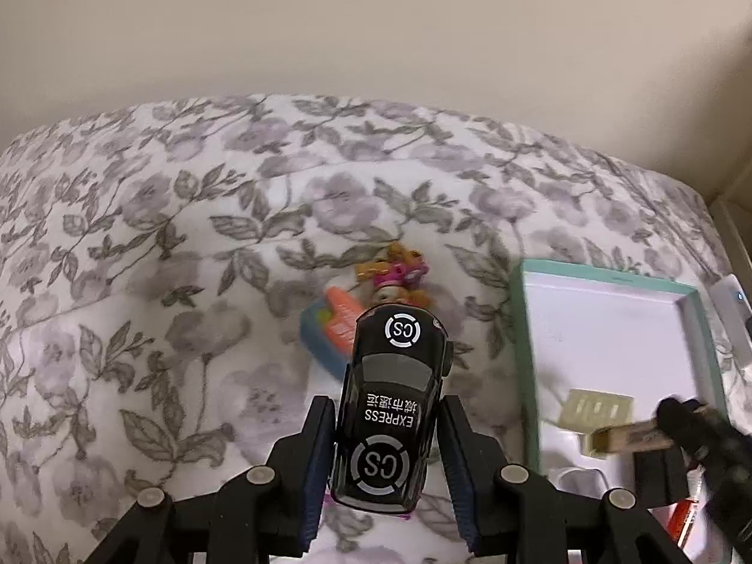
The horizontal direction the gold box at (632, 434) must move in the image to reach the black toy car is left.
The way the orange-and-blue toy must go, vertically in the frame, to land at the gold box at (632, 434) is down.
Measured against the orange-and-blue toy, the gold box at (632, 434) falls to the right in the image.
versus the cream block at (599, 410), the black toy car in camera depth: closer
The direction the cream block at (599, 410) must move sideways to be horizontally centred in the image is left.
Pushing the orange-and-blue toy to the black toy car moves it, in depth from the camera, closer
Distance to the camera of the orange-and-blue toy, compared with the gold box at (632, 434): farther.
